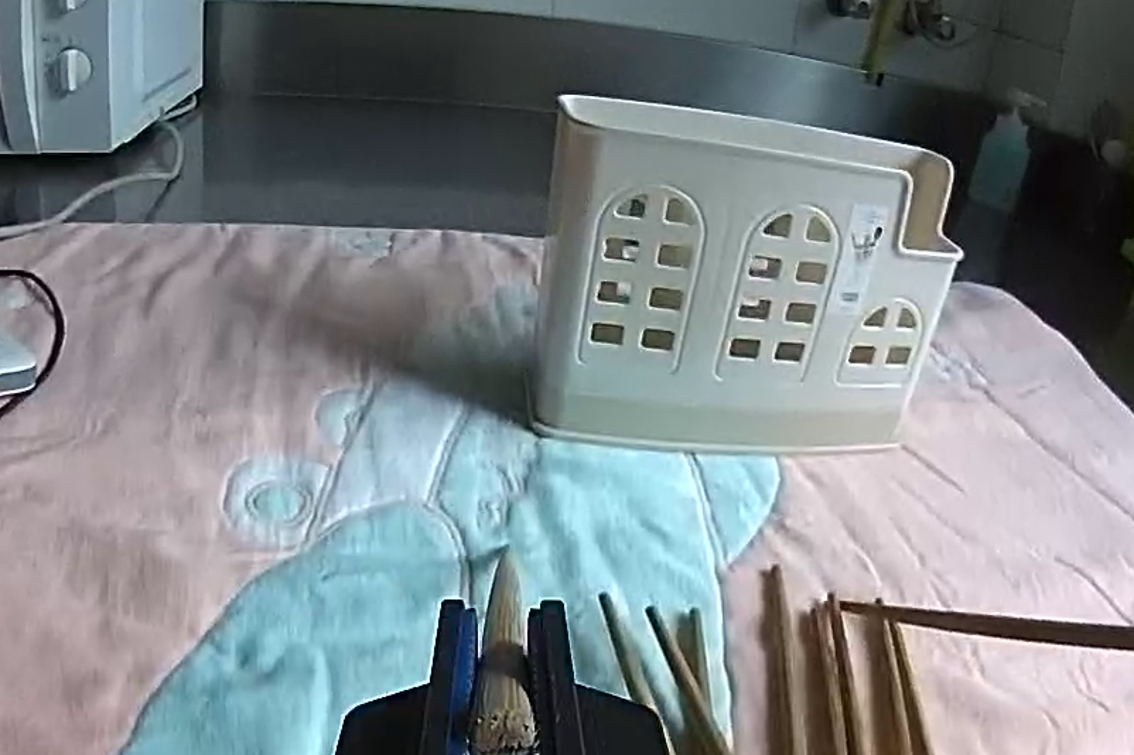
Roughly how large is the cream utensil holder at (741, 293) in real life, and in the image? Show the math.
Physical size ≈ 15.8 cm
Edge pixels: (731, 453), (765, 121)
Apparent size = √((765 - 731)² + (453 - 121)²) = 334 px
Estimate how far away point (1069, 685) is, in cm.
28.2
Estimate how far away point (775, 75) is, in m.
1.08
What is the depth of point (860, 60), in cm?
108.0
